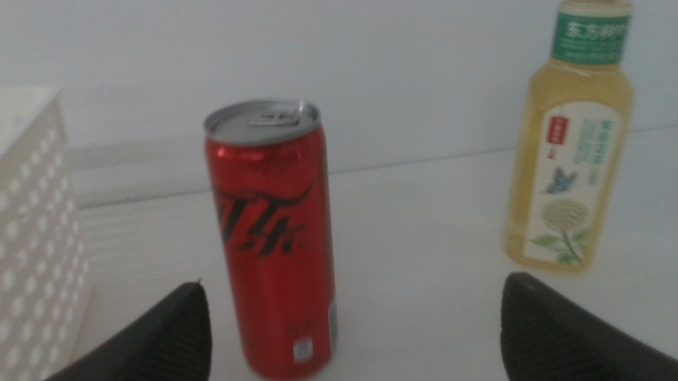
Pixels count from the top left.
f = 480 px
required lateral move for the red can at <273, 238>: Left.
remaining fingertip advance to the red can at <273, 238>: 9 centimetres.
